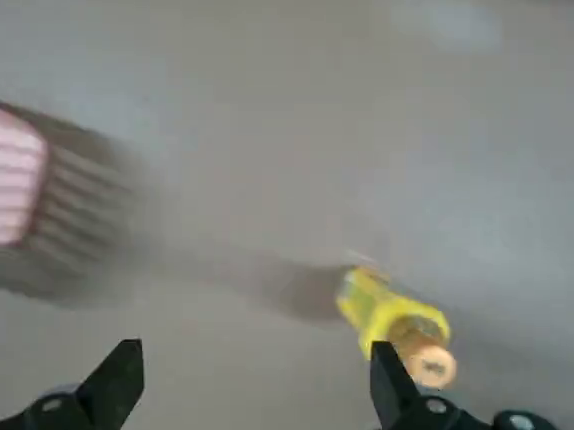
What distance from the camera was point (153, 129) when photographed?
0.474 meters

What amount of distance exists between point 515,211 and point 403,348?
27.9cm

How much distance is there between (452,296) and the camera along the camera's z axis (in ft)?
1.583

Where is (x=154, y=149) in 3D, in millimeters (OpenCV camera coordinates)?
(-163, -80, 474)

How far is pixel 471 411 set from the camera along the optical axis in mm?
485

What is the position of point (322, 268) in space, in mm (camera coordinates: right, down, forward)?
(44, 66, 480)

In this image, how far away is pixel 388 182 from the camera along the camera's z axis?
479 mm

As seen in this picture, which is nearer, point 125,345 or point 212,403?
point 125,345

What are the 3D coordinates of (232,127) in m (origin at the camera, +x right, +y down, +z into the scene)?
(-0.067, -0.107, 0.476)

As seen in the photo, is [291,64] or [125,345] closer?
[125,345]

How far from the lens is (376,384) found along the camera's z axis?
0.132m

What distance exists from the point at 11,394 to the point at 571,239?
728mm

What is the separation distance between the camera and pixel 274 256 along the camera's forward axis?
47.9cm

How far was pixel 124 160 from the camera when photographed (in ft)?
1.555

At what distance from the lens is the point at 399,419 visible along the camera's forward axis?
3.74 inches

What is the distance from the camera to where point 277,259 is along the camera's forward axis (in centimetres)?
47.9

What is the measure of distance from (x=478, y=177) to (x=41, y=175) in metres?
0.534

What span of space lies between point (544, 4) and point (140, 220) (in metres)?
0.560

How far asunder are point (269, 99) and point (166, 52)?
13.9 centimetres

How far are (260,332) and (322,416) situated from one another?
132 millimetres
